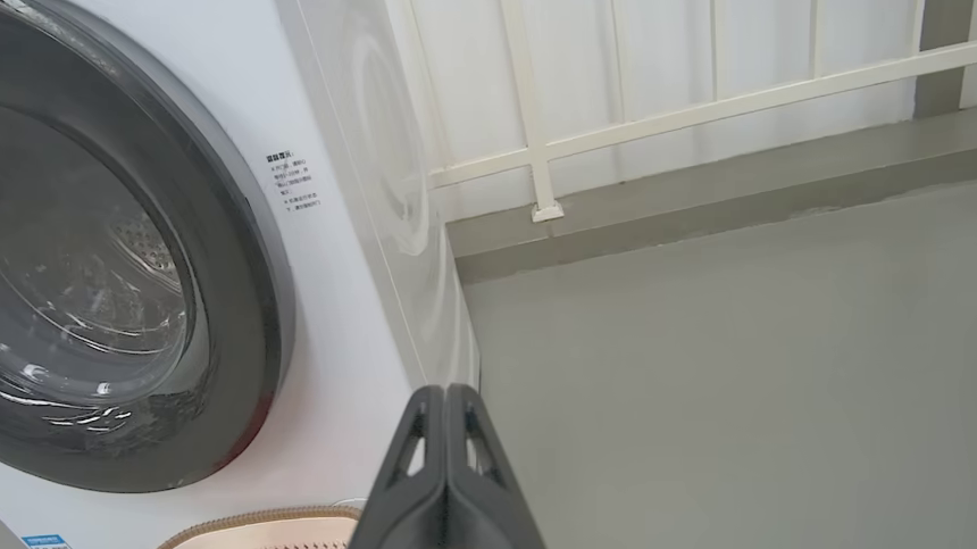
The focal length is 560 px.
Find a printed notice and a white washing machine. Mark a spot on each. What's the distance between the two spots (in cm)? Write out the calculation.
Printed notice: pixel (293, 179), depth ≈ 43.4 cm
White washing machine: pixel (106, 48), depth ≈ 36.4 cm
Offset across the image ≈ 13.0 cm
Depth offset = 43.4 - 36.4 = 7.0 cm
Straight-line distance = √(offset across the image² + depth offset²) = √(13.0² + 7.0²) = 14.8 cm
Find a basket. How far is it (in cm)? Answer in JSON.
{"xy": [293, 537], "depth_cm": 61.0}
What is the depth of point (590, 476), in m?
0.698
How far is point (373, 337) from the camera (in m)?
0.496
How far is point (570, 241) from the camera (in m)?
1.221
